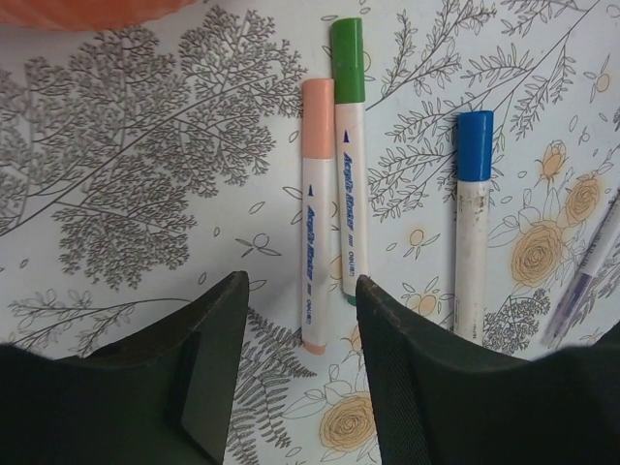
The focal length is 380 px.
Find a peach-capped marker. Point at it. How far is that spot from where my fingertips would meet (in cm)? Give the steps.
Where the fingertips would meet: pixel (298, 282), depth: about 14.9 cm
Peach-capped marker: pixel (317, 214), depth: about 16.0 cm
Forward = object depth - fingertip depth = 16.0 - 14.9 = 1.1 cm
Right of the fingertips: about 0.8 cm
Down from the fingertips: about -2.7 cm
Total distance = sqrt(forward^2 + right^2 + down^2) = sqrt(1.1^2 + 0.8^2 + (-2.7)^2) = 3.0 cm
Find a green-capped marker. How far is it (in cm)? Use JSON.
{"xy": [349, 145], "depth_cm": 15.6}
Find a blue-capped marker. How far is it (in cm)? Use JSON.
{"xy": [472, 223], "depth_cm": 18.3}
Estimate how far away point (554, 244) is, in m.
0.226
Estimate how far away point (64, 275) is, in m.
0.144
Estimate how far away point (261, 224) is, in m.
0.163
